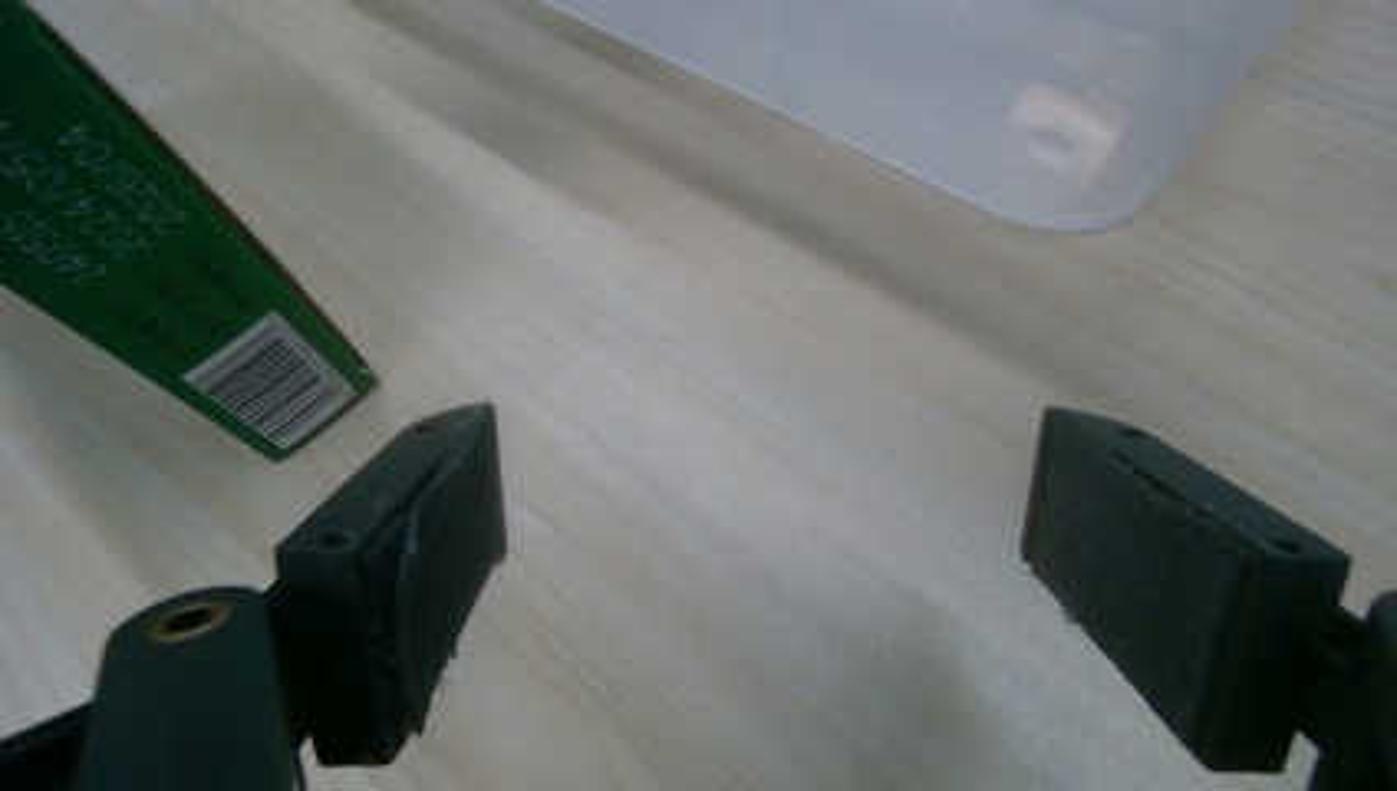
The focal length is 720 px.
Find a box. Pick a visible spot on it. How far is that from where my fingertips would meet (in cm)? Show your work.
Where the fingertips would meet: pixel (753, 436), depth ≈ 11.2 cm
Box: pixel (133, 255), depth ≈ 10.8 cm
Forward = object depth − fingertip depth = 10.8 − 11.2 = -0.4 cm
Right of the fingertips ≈ -9.4 cm
Down from the fingertips ≈ -2.8 cm
Total distance = √(forward² + right² + down²) = √((-0.4)² + (-9.4)² + (-2.8)²) = 9.8 cm
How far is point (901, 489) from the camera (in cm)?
14.5
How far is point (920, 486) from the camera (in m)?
0.146
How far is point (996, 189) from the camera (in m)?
0.185
